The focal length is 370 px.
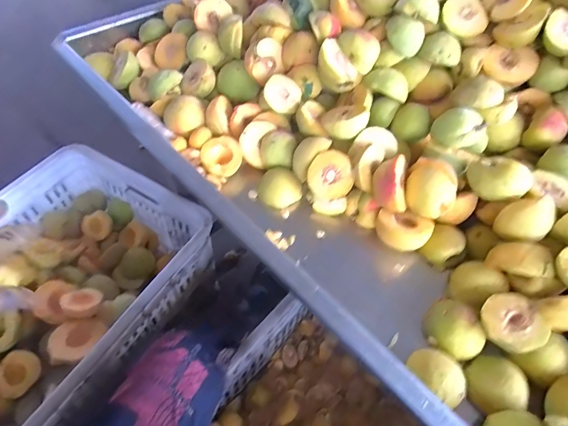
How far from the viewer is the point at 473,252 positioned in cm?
45.8

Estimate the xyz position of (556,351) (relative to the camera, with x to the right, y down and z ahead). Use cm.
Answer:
(26.5, 13.5, 36.3)

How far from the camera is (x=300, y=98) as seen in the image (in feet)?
1.801

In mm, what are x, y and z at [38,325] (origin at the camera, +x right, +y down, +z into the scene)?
(-392, 180, 597)

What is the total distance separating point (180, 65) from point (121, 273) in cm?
38.4

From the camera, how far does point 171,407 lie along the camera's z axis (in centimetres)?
32.4

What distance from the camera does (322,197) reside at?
0.471m

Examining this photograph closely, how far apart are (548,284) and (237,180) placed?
39.1cm

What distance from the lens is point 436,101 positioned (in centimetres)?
55.2

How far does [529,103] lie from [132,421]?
24.48 inches

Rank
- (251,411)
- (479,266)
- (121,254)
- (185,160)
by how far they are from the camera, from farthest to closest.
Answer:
(121,254) → (251,411) → (185,160) → (479,266)

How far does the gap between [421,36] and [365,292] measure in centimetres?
36.5

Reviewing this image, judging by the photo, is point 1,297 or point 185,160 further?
point 185,160

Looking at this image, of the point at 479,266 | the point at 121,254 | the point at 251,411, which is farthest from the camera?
the point at 121,254

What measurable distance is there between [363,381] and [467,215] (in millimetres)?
309

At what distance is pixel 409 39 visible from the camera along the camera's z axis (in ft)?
1.709

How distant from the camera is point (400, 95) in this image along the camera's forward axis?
52.9 cm

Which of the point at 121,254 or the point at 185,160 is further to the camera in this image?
the point at 121,254

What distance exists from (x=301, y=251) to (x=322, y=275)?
0.132ft

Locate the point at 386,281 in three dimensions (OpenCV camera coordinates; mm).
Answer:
(121, 81, 443)

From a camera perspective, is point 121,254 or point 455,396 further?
point 121,254

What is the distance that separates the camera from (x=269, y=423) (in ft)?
1.794

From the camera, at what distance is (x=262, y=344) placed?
540 millimetres
